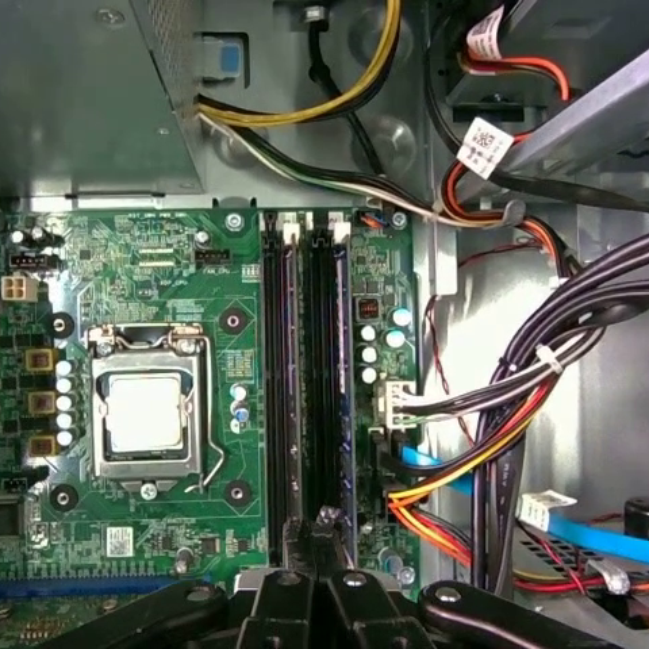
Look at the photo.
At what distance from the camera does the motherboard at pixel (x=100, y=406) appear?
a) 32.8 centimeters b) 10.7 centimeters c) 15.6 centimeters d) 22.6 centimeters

d

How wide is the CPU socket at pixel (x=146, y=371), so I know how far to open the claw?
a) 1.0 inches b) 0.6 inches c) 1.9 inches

c

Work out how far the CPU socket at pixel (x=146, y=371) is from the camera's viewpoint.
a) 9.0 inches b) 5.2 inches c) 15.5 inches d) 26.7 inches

a

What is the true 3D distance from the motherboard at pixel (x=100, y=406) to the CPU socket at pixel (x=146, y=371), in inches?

0.9 inches.

